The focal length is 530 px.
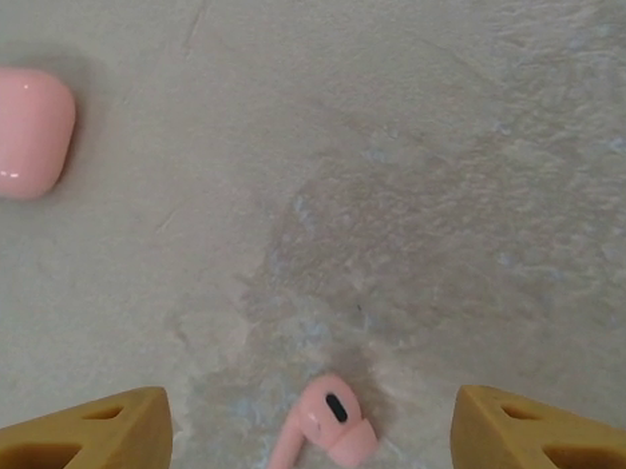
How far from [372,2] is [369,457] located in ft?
0.399

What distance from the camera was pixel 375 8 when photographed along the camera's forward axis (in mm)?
146

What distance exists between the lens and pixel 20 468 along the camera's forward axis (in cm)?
7.3

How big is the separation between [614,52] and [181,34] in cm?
12.7

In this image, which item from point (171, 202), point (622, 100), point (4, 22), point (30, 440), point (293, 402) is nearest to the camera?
point (30, 440)

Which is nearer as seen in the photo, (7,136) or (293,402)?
(293,402)

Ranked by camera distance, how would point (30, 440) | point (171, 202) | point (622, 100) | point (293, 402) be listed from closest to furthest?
point (30, 440) → point (622, 100) → point (293, 402) → point (171, 202)

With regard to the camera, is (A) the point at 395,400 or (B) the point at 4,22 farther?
(B) the point at 4,22

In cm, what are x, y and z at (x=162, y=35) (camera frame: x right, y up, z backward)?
(-5.1, 6.7, -17.5)

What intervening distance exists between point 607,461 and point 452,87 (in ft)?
0.305

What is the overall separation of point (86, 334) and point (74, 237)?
0.034 m

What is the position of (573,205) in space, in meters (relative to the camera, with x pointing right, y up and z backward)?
(0.060, 0.007, -0.121)

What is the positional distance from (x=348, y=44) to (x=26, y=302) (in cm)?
14.1

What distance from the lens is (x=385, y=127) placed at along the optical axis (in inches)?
5.54

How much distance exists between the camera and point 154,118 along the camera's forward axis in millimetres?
172

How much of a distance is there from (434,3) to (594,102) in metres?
0.049

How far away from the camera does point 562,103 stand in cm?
12.4

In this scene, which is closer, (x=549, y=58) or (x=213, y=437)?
(x=549, y=58)

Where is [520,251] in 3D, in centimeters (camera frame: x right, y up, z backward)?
(4.9, -0.4, -12.4)

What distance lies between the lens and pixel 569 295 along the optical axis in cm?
11.9

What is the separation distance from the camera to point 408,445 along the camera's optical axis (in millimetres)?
129

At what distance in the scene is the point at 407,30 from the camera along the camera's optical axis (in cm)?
14.1

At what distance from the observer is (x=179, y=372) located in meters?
0.157
